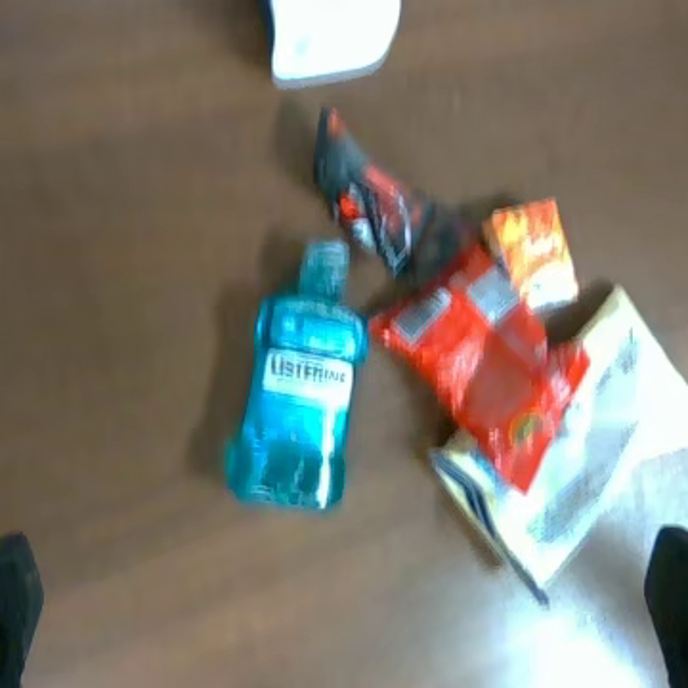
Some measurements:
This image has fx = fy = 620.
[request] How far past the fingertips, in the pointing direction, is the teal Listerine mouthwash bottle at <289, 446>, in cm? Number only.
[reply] 25.6
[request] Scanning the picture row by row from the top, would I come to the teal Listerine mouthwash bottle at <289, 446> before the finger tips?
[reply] yes
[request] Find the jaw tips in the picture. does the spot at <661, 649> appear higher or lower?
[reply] lower
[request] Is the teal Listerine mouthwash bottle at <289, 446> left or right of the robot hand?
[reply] left
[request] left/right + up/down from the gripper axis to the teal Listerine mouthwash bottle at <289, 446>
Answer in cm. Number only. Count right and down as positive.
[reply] -3.7, 15.9
